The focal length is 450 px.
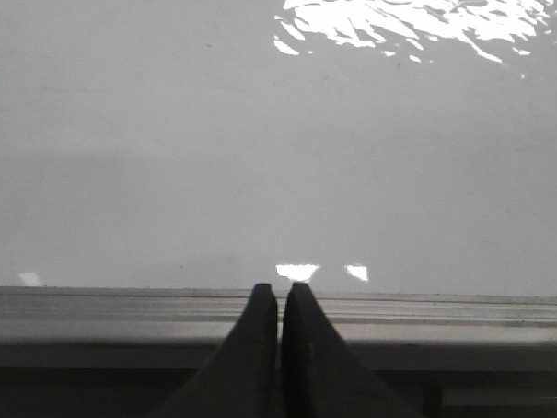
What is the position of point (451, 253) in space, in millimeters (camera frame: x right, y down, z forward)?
(69, 18, 182)

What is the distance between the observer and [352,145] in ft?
0.593

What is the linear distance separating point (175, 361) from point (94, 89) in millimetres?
107

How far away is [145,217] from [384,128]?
0.100 metres

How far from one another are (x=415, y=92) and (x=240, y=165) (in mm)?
78

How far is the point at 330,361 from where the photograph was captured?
0.080 meters

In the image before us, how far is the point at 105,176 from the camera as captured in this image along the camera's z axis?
0.172 meters

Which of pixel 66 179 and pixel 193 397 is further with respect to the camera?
pixel 66 179

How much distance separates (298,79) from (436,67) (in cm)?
5.8

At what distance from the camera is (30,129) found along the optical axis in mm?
171

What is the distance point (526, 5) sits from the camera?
0.621 ft

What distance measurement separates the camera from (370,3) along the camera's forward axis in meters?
0.184

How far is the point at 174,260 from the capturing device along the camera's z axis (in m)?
0.173

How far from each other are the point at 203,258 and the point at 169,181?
1.25 inches

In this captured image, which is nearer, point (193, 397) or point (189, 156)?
point (193, 397)

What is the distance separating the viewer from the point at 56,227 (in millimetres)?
170

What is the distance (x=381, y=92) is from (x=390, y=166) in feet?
0.100

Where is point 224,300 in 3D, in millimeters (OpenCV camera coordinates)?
(-20, 34, 172)

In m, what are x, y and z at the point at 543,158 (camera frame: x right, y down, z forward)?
(0.109, -0.021, 0.186)

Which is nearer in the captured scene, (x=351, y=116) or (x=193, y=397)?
(x=193, y=397)

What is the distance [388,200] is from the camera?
0.181 meters
